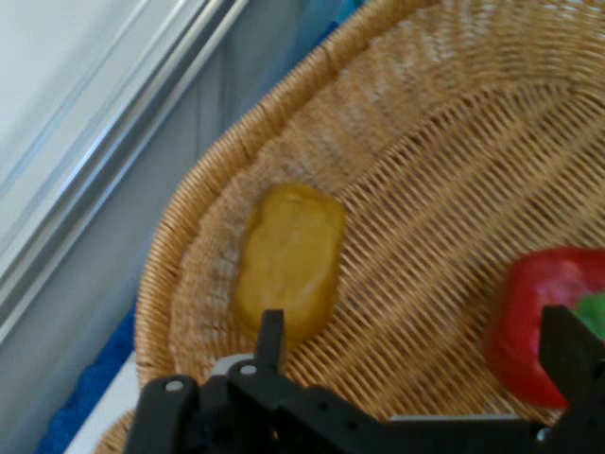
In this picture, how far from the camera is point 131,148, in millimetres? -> 477
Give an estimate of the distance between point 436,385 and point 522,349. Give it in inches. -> 2.7
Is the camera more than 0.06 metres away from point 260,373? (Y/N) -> Y.
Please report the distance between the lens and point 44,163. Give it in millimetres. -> 446
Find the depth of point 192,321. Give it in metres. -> 0.317
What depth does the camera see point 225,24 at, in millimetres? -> 504
